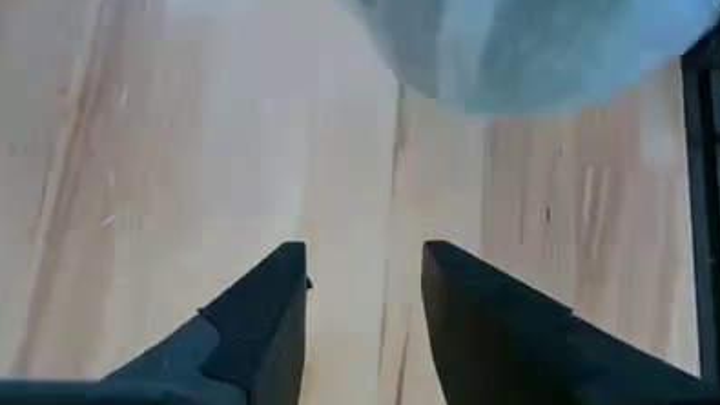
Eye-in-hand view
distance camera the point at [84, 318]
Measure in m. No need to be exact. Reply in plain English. The distance between the lens and the point at [84, 318] is 0.27 meters.
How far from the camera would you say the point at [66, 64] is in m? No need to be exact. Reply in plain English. In camera coordinates, the point at [66, 64] has a depth of 0.29 meters.
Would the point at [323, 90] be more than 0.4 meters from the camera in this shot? No.
